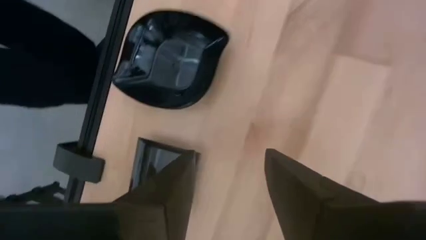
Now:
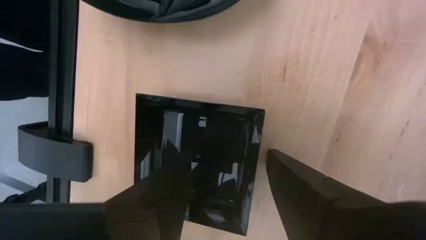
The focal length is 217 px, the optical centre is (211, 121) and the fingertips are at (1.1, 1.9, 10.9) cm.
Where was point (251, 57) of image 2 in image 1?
[200, 124]
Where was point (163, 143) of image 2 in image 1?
[148, 164]
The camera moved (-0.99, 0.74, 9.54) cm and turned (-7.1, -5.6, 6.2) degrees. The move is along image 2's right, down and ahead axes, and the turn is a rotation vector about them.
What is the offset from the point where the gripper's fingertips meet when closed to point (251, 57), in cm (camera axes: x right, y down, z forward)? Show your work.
In image 1: (200, 124)
Lens distortion: small
Without the rotation = (200, 124) rotated by (7.1, 5.6, -6.2) degrees = (220, 97)
Shift in y = 97 − 57 = 40 px
Pixels from centre = 97 − 121 = -24 px
Depth = (focal length × move down − pixels from centre × move ahead) / shift = (217 × 0.74 − (-24) × 9.54) / 40 = (160.58 − (-228.96)) / 40 = 389.54 / 40 = 9.7 cm
Right of the camera = (x − centre x) × depth / focal length = (251 − 211) × 9.7 / 217 = 1.8 cm
Down from the camera = (y − centre y) × depth / focal length = (57 − 121) × 9.7 / 217 = -2.9 cm
From the fingertips = (right, down, depth) − fingertips = (1.8, -2.9, 9.7) − (1.1, 1.9, 10.9) = (0.7, -4.8, -1.2) cm
Between the fingers? no
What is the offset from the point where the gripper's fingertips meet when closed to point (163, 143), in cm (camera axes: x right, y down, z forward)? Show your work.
In image 1: (148, 164)
Lens distortion: small, but the shift is too small to rely on once the turn is undone
Depth by eye ≈ 9.8 cm
Right of the camera = (x − centre x) × depth / focal length = (163 − 211) × 9.8 / 217 = -2.2 cm
Down from the camera = (y − centre y) × depth / focal length = (143 − 121) × 9.8 / 217 = 1.0 cm
From the fingertips = (right, down, depth) − fingertips = (-2.2, 1.0, 9.8) − (1.1, 1.9, 10.9) = (-3.3, -0.9, -1.1) cm
Between the fingers? maybe
